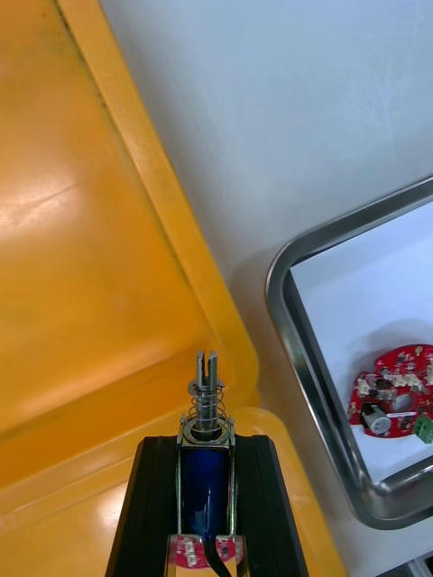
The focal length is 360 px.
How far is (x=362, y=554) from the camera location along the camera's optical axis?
1.065ft

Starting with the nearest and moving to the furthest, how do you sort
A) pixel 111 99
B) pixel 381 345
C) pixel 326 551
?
pixel 111 99
pixel 326 551
pixel 381 345

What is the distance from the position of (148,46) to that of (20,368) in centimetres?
23.4

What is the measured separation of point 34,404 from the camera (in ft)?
0.85

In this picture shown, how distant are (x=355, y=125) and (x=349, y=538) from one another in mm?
352

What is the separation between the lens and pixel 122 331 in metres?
0.25

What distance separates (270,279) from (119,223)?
107 mm

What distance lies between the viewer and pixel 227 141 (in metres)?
0.24

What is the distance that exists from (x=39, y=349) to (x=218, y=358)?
13.4cm

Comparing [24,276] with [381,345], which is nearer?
[24,276]

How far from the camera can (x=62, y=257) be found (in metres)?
0.24

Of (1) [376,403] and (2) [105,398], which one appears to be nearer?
(2) [105,398]

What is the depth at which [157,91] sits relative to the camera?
226mm

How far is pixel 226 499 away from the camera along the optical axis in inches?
3.67

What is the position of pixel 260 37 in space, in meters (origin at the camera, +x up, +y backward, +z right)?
(0.156, -0.226, 0.034)

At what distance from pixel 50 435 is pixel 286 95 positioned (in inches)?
10.86

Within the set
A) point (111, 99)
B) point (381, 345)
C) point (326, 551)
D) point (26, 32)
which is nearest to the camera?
point (111, 99)

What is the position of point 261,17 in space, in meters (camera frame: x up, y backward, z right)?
(0.167, -0.223, 0.034)

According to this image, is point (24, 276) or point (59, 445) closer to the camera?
point (59, 445)

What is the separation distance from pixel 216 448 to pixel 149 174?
0.419ft

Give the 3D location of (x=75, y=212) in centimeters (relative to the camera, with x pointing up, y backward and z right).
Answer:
(4.5, -23.5, -8.8)

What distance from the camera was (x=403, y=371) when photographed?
0.883 feet

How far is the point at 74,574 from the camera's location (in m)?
0.29
